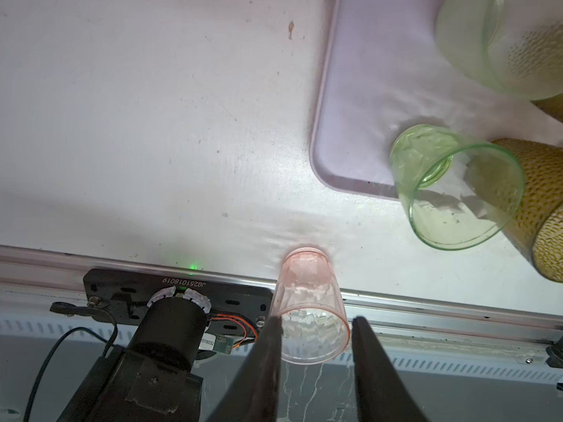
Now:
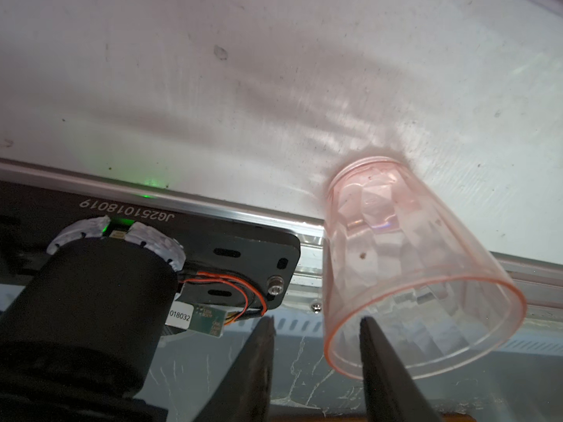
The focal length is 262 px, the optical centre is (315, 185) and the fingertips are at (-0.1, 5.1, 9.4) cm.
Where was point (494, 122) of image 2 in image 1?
[359, 227]
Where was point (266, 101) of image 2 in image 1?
[246, 229]
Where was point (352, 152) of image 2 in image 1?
[291, 246]
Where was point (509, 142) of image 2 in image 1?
[373, 235]
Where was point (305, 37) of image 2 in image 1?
[259, 205]
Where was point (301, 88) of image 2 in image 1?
[261, 223]
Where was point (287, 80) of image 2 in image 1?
[254, 220]
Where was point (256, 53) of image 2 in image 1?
[240, 213]
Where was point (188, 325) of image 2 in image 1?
[212, 347]
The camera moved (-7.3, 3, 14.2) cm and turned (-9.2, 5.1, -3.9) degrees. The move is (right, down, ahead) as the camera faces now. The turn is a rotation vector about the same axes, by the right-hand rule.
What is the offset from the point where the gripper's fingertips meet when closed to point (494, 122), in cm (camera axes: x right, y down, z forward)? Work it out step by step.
Same point in image 1: (359, 227)
Lens distortion: small
With the camera's turn undone = (359, 227) rotated by (9.2, -5.1, 3.9) degrees = (333, 186)
Disparity in x = 333 - 494 = -161 px
Pixels from centre = 333 - 315 = 18 px
Depth = (focal length * move right - pixels from centre * move ahead) / disparity = (262 * (-7.3) - 18 * 14.2) / (-161) = (-1912.6 - 255.6) / (-161) = -2168.2 / (-161) = 13.5 cm
Right of the camera = (x - centre x) * depth / focal length = (494 - 315) * 13.5 / 262 = 9.2 cm
Down from the camera = (y - centre y) * depth / focal length = (122 - 185) * 13.5 / 262 = -3.2 cm
Offset = (right, down, depth) - fingertips = (9.2, -3.2, 13.5) - (-0.1, 5.1, 9.4) = (9.3, -8.3, 4.1) cm
Between the fingers? no
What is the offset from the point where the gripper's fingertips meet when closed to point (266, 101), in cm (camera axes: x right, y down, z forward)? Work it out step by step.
Same point in image 1: (246, 229)
Lens distortion: small, but non-square pixels can throw off triangulation
Depth by eye: about 12.0 cm
Right of the camera: about -2.3 cm
Down from the camera: about -3.6 cm
Offset = (right, down, depth) - fingertips = (-2.3, -3.6, 12.0) - (-0.1, 5.1, 9.4) = (-2.2, -8.7, 2.6) cm
Between the fingers? no
